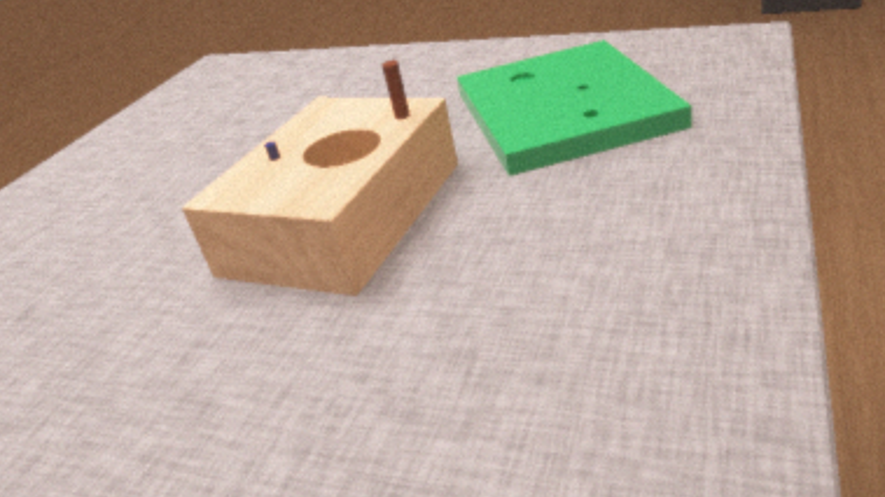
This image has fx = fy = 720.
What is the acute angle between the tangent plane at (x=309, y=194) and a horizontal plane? Roughly 0°
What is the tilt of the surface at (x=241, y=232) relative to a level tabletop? Roughly 90°
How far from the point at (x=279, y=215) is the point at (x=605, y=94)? Roughly 216 millimetres
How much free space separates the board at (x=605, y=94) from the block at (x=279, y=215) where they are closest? Roughly 23 millimetres
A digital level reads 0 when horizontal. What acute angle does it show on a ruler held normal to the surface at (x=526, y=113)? Roughly 90°
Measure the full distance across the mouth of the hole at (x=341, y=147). Roughly 41 millimetres
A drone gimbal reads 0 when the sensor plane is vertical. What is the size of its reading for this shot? Roughly 34°
